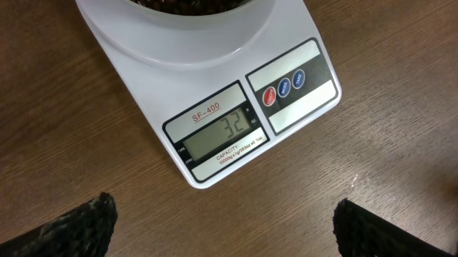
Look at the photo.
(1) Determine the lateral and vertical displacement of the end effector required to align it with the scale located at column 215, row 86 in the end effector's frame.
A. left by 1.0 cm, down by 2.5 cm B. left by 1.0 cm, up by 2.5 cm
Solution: B.
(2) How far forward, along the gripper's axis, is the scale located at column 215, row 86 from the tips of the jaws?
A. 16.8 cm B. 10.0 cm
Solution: B.
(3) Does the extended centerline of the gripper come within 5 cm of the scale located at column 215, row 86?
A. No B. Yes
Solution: B.
